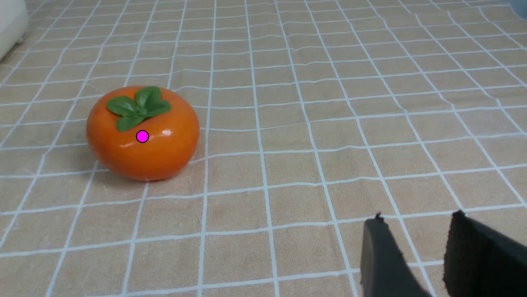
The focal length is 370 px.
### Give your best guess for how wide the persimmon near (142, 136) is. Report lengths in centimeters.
8.6

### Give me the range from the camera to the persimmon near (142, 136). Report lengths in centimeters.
27.9

